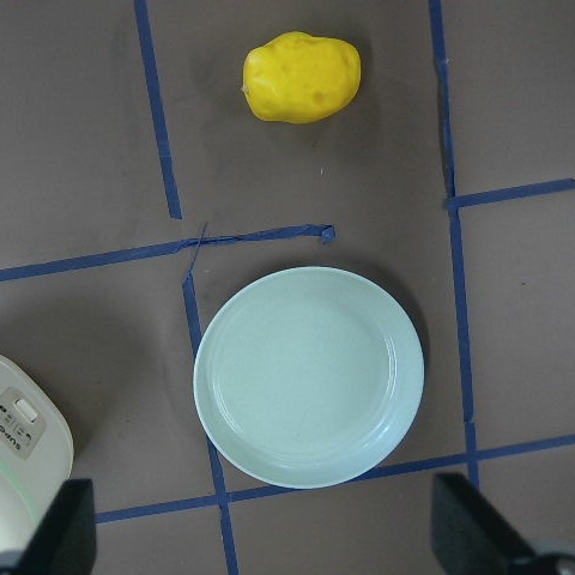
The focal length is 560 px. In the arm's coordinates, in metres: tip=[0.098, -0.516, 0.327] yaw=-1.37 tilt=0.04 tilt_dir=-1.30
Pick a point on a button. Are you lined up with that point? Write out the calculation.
Button: at (25, 407)
Where the gripper would land: (220, 316)
Gap right in the picture: about -0.150 m
Gap up in the picture: about -0.057 m
Picture right, in the arm's axes = (cos(yaw), sin(yaw)) = (cos(-1.37), sin(-1.37)) = (0.199, -0.980)
Picture up, in the arm's axes = (-sin(yaw), cos(yaw)) = (0.980, 0.199)
Move = gap right * picture right + gap up * picture up = -0.150 * (0.199, -0.980) + (-0.057) * (0.980, 0.199) = (-0.086, 0.136) m
Target = tip + move = (0.098, -0.516) + (-0.086, 0.136) = (0.012, -0.380) m
Length of the move = sqrt((-0.086)^2 + 0.136^2) = 0.161 m
Lined up (within 0.02 m)? 0.161 >= 0.02, so no
